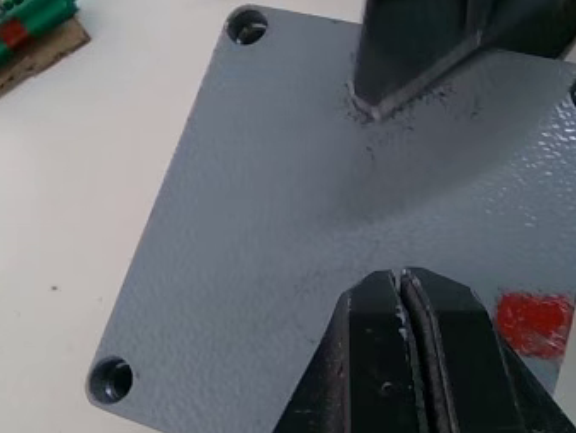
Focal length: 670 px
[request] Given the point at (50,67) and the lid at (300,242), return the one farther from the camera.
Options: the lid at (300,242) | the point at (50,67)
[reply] the point at (50,67)
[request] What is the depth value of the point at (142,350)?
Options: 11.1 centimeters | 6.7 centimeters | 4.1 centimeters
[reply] 11.1 centimeters
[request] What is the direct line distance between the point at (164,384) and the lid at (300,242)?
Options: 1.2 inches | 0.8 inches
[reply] 1.2 inches
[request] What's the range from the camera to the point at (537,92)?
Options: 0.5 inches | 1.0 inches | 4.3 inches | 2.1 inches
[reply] 4.3 inches
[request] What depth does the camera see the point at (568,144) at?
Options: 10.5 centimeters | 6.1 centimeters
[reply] 10.5 centimeters
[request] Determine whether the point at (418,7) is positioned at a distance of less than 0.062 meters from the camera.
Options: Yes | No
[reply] No
